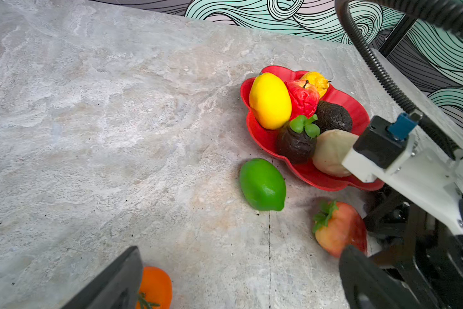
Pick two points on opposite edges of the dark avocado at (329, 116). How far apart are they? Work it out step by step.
True size ≈ 5.6 cm
Edge pixels: (317, 115), (351, 119)
Size in the image = sqrt((351 - 317)^2 + (119 - 115)^2) = 34 px
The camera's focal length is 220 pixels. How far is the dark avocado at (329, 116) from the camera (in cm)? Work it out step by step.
Distance from the camera = focal length * true size / size in the image = 220 * 5.6 / 34 = 36.2 cm
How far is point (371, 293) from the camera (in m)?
0.073
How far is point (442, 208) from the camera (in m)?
0.164
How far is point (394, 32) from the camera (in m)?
0.803
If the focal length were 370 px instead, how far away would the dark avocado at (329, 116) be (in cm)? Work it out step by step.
Distance from the camera = focal length * true size / size in the image = 370 * 5.6 / 34 = 60.9 cm
